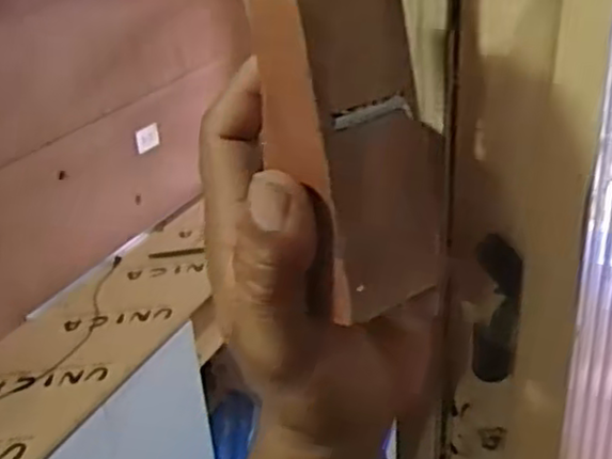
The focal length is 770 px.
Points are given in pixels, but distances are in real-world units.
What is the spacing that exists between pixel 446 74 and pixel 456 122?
2.0 centimetres

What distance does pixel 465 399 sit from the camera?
13.48 inches

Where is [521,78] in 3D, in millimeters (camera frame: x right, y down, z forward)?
(77, -54, 279)

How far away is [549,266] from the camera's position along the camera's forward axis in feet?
1.008

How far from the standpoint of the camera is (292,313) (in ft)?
0.785

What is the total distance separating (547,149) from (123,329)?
6.646 feet

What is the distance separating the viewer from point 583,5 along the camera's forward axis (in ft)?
0.862

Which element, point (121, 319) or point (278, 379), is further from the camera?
point (121, 319)

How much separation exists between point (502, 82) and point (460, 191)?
0.046 m

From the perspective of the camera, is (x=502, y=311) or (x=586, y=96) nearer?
(x=586, y=96)

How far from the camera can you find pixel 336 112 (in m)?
0.223

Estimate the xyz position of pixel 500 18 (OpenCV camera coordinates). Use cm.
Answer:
(6.8, -7.4, 27.3)

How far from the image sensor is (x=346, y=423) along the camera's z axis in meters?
0.282

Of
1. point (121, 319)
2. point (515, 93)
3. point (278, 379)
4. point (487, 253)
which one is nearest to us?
point (278, 379)

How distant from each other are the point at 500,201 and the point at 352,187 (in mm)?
92

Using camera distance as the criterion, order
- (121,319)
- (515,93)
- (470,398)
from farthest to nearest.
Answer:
(121,319) > (470,398) > (515,93)

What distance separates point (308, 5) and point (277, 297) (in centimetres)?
8.5

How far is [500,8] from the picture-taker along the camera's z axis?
272 millimetres

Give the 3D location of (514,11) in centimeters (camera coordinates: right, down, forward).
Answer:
(7.2, -7.5, 27.0)

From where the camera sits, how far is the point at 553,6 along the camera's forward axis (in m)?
0.266

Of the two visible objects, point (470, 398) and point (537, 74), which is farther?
point (470, 398)

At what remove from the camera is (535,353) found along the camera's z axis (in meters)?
0.328

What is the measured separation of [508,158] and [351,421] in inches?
4.53
